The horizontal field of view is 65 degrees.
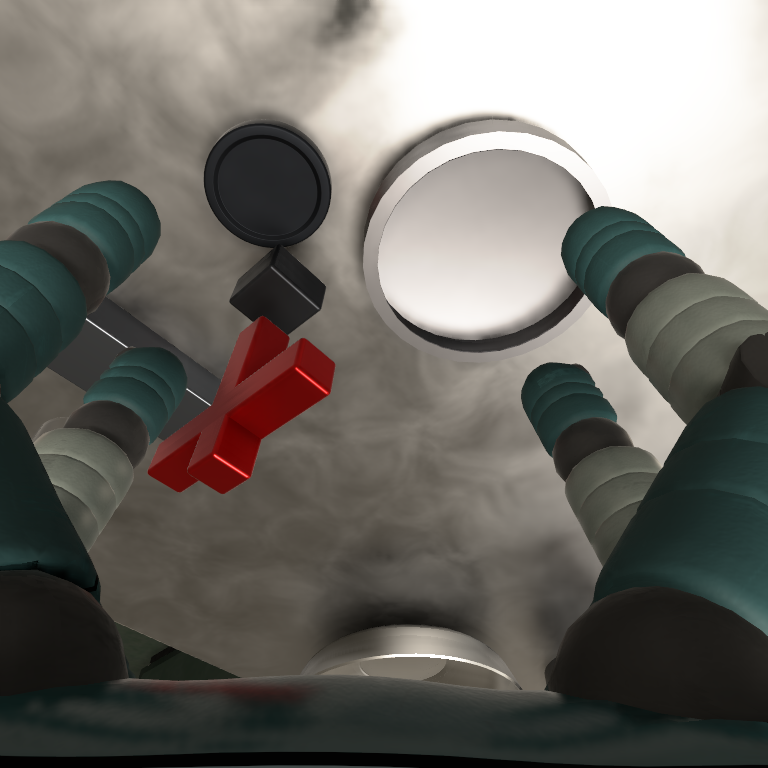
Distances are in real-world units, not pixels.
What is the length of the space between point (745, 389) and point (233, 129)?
0.275 metres

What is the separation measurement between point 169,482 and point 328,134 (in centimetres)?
18.8

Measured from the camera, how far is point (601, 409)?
0.408 ft

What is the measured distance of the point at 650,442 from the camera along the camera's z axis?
1.473 ft

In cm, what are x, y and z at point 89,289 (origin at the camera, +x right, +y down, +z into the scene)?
(-4.6, -1.5, 9.4)

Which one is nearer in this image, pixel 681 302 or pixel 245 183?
pixel 681 302

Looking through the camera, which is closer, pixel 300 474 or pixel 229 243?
pixel 229 243

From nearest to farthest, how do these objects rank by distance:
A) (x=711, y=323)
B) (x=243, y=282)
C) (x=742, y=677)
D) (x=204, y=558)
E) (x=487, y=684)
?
(x=742, y=677), (x=711, y=323), (x=243, y=282), (x=204, y=558), (x=487, y=684)

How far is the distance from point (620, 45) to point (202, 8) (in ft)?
0.640

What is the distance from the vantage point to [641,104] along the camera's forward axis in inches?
11.87

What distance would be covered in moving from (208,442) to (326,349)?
0.178 metres

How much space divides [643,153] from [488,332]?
0.427ft

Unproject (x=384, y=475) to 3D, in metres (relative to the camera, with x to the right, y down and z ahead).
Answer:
(0.000, 0.071, 0.467)

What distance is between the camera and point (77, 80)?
291mm

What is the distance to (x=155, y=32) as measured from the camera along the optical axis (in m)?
0.279

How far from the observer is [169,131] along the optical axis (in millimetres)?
306

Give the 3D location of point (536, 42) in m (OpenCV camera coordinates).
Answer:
(0.072, -0.161, 0.284)

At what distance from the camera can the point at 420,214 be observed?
33.3 cm

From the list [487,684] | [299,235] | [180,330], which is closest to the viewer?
[299,235]

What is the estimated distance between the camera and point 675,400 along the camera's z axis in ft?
0.277

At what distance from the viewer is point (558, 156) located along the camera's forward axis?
292 mm

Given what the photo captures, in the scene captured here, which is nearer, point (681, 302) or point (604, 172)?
point (681, 302)

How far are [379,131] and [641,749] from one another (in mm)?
312
